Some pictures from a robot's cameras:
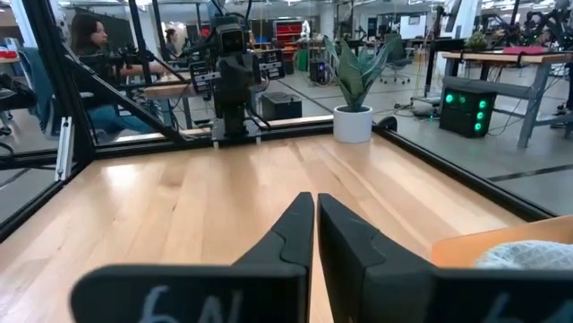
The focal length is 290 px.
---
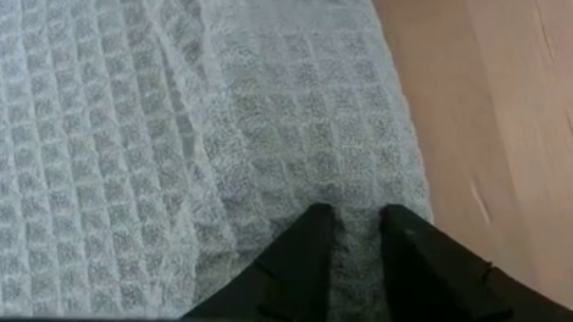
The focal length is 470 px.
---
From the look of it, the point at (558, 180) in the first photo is 2.1 m from the camera.
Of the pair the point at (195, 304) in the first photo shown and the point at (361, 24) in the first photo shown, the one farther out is the point at (361, 24) in the first photo shown.
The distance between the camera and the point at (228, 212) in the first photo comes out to 0.4 m.
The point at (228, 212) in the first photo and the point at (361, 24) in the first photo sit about 4.0 m from each other.
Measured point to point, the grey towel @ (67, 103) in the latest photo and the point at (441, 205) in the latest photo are 0.1 m apart.
